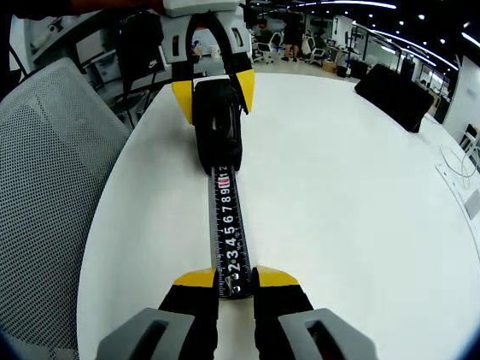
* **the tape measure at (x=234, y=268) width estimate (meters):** 0.023
